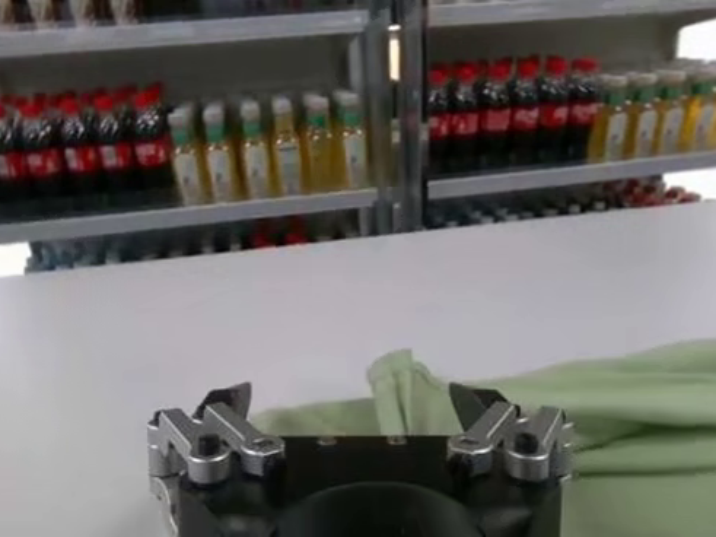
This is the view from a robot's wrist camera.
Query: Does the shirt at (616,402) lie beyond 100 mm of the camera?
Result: yep
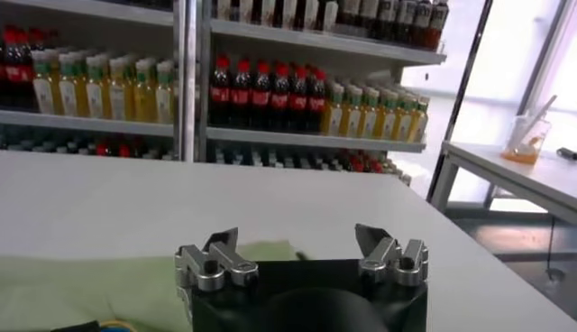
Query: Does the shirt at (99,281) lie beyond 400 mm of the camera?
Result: nope
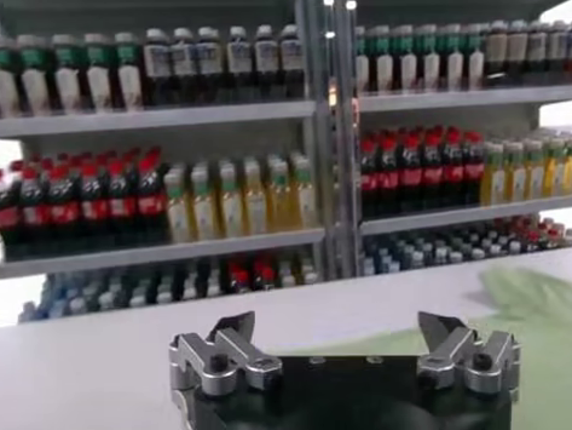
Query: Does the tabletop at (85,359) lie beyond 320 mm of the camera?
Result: yep
